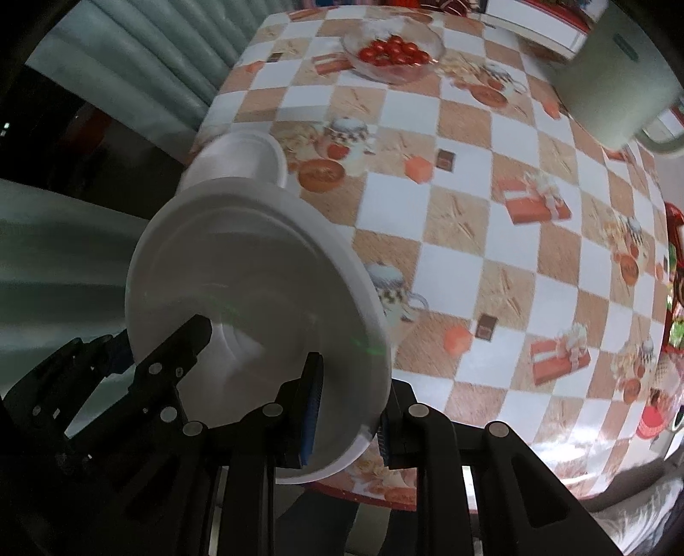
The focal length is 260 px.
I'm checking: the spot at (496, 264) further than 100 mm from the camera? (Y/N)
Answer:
Y.
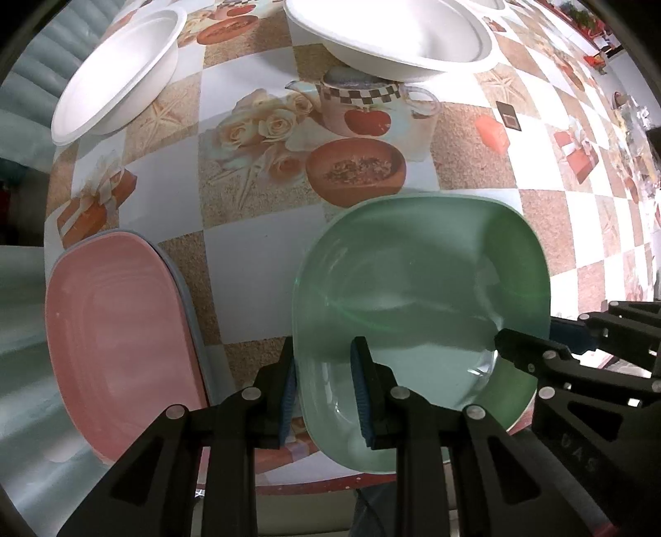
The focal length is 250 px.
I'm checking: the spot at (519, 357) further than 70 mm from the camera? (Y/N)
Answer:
Y.
